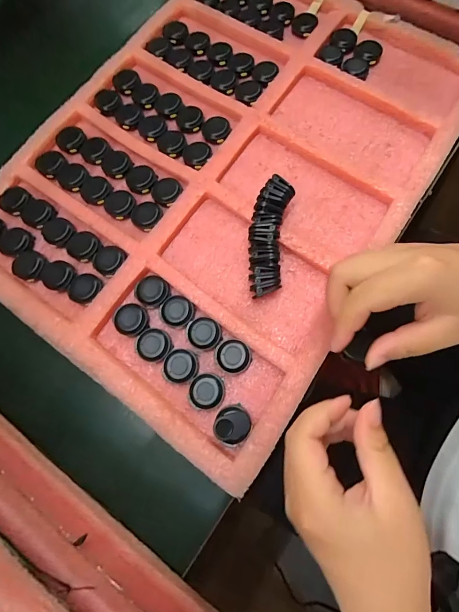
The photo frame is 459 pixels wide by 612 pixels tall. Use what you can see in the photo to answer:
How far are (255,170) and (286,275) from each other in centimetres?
12.2

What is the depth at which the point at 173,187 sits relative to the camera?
13.46 inches

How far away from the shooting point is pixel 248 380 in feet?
1.001

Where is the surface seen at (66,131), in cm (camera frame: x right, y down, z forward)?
(-17.7, -19.3, 36.7)

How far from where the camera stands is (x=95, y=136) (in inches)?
14.50

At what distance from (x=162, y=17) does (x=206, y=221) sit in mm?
273

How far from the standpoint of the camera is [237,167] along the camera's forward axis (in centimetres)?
35.7

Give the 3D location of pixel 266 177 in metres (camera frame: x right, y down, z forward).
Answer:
(0.039, -0.136, 0.348)

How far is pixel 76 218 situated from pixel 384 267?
28.8cm

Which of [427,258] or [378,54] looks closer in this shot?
[427,258]

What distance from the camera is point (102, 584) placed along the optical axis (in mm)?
214

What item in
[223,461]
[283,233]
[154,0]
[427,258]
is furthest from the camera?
[154,0]

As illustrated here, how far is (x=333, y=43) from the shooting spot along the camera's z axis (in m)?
0.369

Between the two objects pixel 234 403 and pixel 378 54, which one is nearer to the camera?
pixel 234 403

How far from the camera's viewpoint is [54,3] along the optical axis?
2.769 feet

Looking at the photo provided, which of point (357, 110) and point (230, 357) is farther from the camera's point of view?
point (357, 110)

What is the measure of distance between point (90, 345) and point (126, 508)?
14.1 centimetres

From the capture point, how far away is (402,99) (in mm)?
355

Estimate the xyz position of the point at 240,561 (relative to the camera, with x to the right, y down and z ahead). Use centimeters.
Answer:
(2.6, 52.7, 77.1)

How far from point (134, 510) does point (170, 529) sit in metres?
0.034

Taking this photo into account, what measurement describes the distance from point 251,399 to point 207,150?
25.0 cm

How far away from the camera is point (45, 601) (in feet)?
0.604

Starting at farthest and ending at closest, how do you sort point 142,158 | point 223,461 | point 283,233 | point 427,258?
point 142,158, point 283,233, point 223,461, point 427,258
